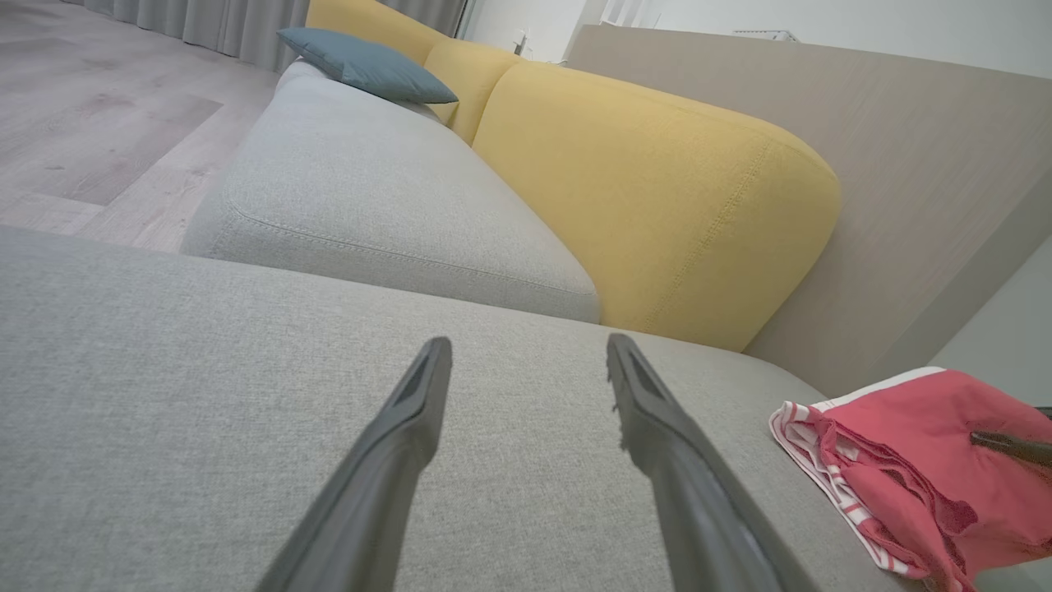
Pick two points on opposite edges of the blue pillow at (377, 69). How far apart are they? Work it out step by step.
Real span: about 65.9 cm
Edge pixels: (279, 30), (457, 101)
Span in the image = sqrt((457 - 279)^2 + (101 - 30)^2) = 192 px
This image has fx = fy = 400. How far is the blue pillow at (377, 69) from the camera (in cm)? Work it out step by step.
Distance = focal length * real span / span in the image = 400 * 65.9 / 192 = 137.3 cm
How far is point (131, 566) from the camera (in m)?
0.114
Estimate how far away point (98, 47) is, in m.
1.713
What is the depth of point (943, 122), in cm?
59.3
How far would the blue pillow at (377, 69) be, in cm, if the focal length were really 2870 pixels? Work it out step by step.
Distance = focal length * real span / span in the image = 2870 * 65.9 / 192 = 985.1 cm
